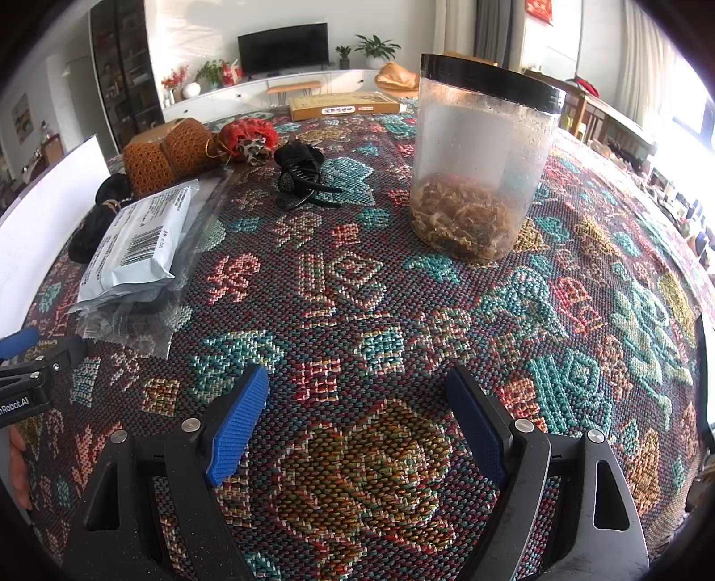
the spot at pixel (438, 73) camera distance: 9.6 centimeters
the spot at pixel (203, 90) camera depth: 187.7 centimeters
closer to viewer the spot at pixel (228, 439) vs the spot at pixel (302, 389): the spot at pixel (228, 439)
depth reading for the spot at pixel (361, 413): 10.8 centimeters
